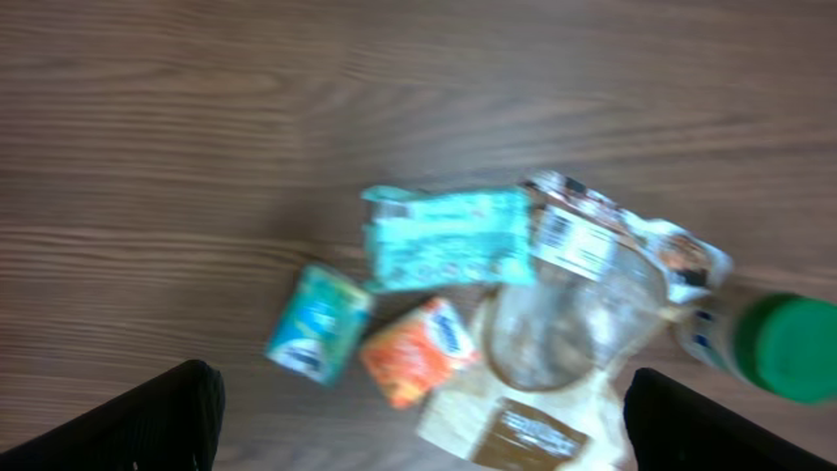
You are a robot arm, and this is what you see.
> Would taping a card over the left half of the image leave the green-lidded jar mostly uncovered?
yes
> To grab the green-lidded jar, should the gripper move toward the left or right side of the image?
right
